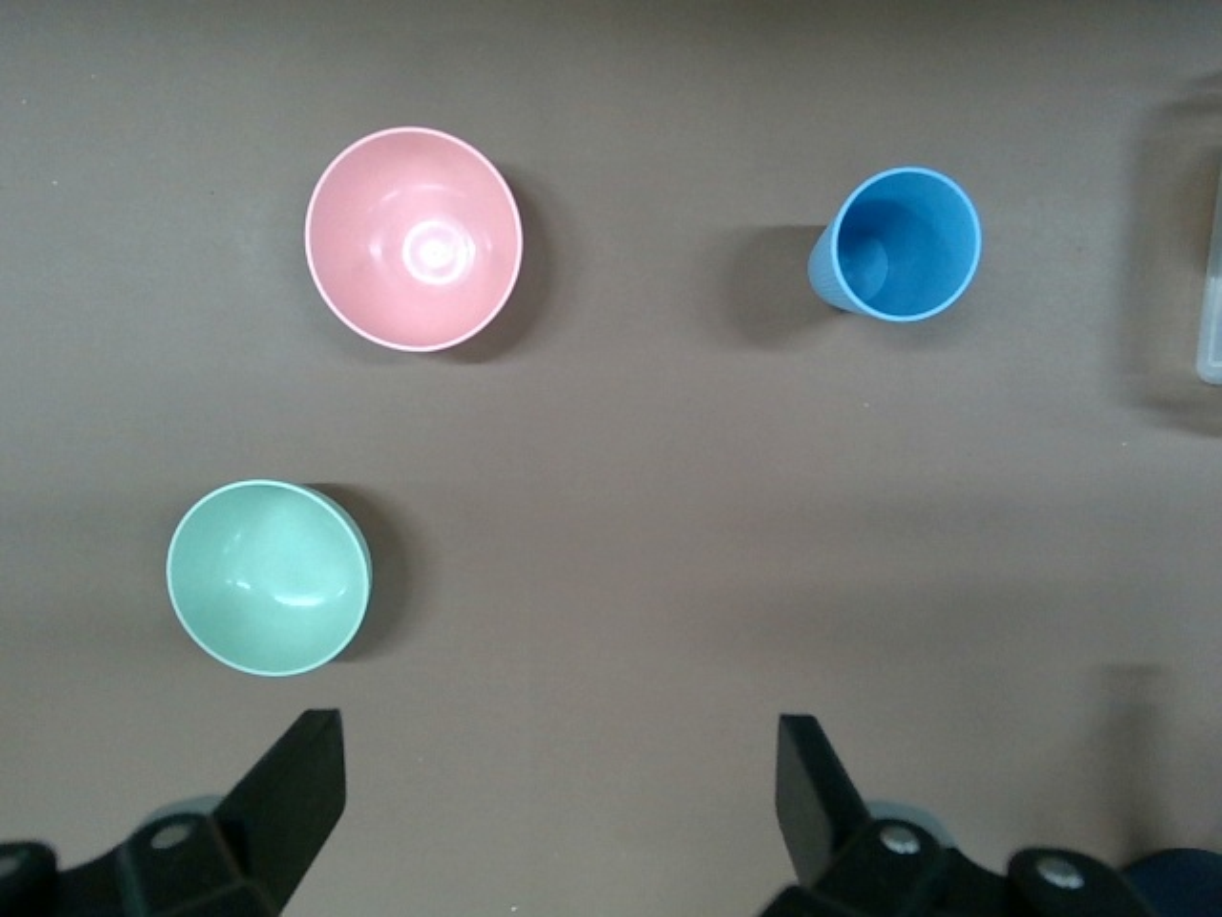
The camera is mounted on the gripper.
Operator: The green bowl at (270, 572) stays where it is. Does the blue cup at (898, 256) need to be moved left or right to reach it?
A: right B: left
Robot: B
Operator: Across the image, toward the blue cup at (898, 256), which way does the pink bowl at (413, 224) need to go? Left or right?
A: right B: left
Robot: A
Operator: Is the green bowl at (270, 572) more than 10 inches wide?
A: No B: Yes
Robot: A
